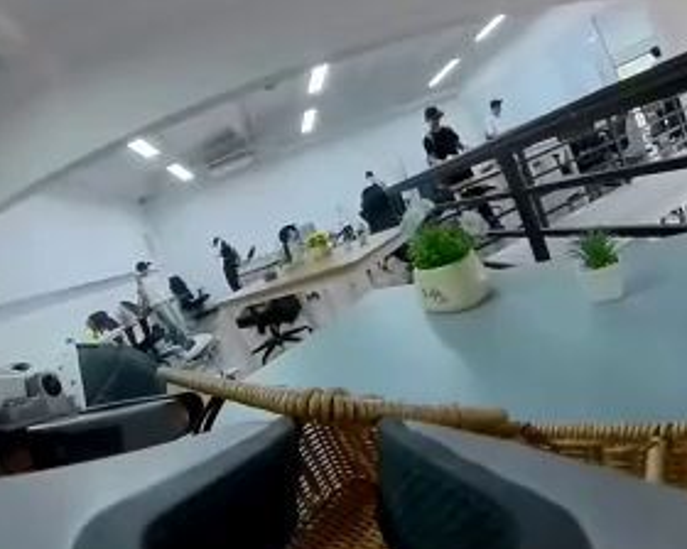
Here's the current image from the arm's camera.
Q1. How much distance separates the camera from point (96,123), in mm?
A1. 2278 mm

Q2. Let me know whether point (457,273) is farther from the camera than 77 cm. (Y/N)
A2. N

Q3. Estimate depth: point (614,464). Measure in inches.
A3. 5.5 in

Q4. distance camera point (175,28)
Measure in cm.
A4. 228.1 cm

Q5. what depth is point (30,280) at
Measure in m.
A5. 3.167 m

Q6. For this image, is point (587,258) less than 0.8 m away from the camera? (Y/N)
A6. Y

